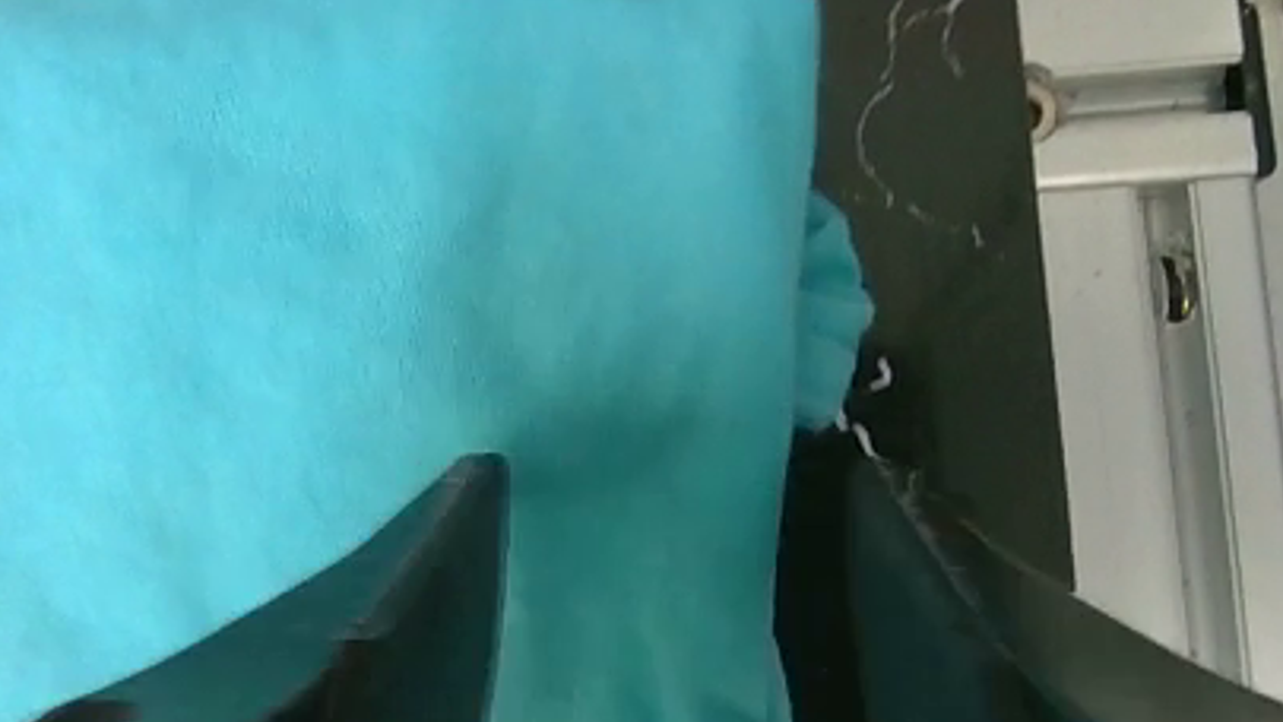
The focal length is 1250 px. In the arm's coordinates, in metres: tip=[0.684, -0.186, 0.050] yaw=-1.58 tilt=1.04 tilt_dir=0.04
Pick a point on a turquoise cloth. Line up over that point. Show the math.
Turquoise cloth: pixel (93, 283)
Where the gripper would land: (673, 488)
Error right in the image ≈ -0.073 m
Error up in the image ≈ 0.025 m
Image right, in the arm's axes = (cos(yaw), sin(yaw)) = (cos(-1.58), sin(-1.58)) = (-0.009, -1.000)
Image up, in the arm's axes = (-sin(yaw), cos(yaw)) = (1.000, -0.009)
Move = error right × image right + error up × image up = -0.073 × (-0.009, -1.000) + 0.025 × (1.000, -0.009) = (0.026, 0.073) m
Target = tip + move = (0.684, -0.186) + (0.026, 0.073) = (0.710, -0.113) m
Distance to move = √(0.026² + 0.073²) = 0.077 m
Lined up before the move (within 0.02 m)? 0.077 ≥ 0.02, so no
